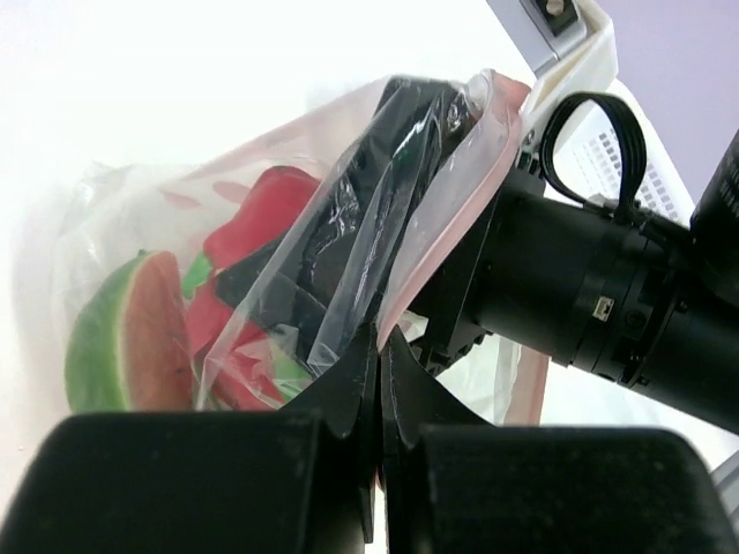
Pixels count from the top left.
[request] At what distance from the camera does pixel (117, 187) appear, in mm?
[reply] 307
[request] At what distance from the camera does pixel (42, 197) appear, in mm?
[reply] 283
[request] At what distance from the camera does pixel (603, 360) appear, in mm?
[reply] 147
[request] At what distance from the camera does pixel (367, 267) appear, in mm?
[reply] 146
